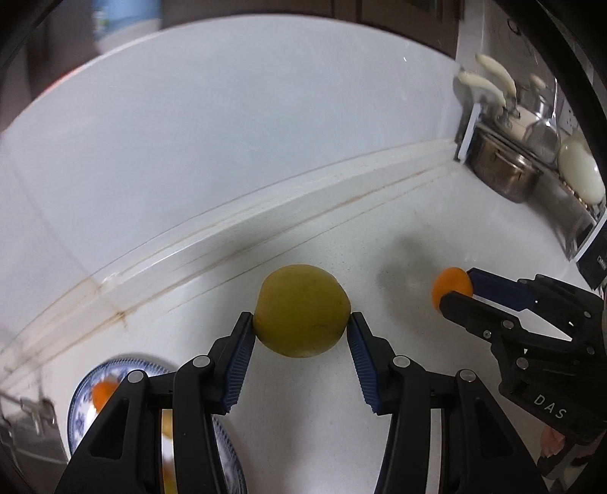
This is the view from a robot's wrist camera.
### If this photo were mirrored horizontally, which would appear on the left, the smaller orange at pixel (462, 287) or the brownish-yellow fruit at pixel (302, 311)?
The smaller orange

### If a divider were set up midway between the brownish-yellow fruit at pixel (302, 311) and the smaller orange at pixel (462, 287), which compartment would the smaller orange at pixel (462, 287) end up in, from the camera's view: right or left?
Right

